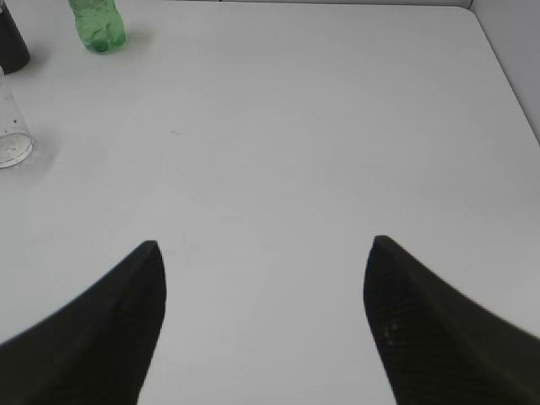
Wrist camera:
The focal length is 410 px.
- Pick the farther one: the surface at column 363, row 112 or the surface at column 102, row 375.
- the surface at column 363, row 112
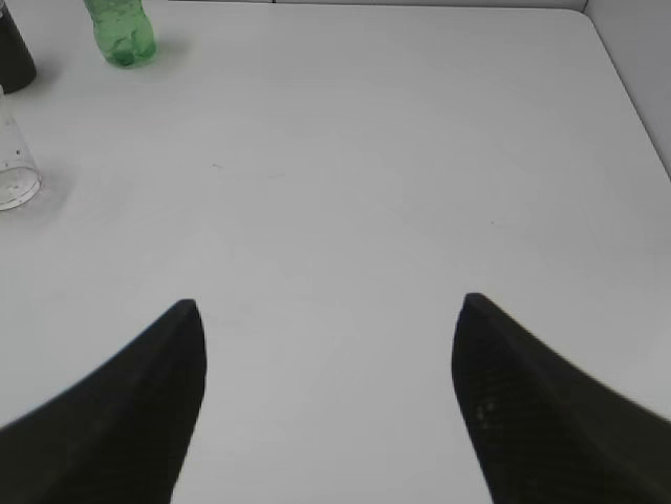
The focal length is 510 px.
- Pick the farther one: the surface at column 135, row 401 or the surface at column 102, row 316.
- the surface at column 102, row 316
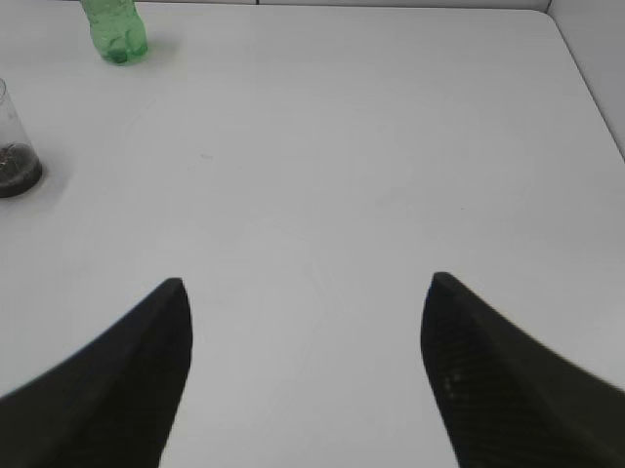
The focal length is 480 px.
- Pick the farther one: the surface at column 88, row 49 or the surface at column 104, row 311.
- the surface at column 88, row 49
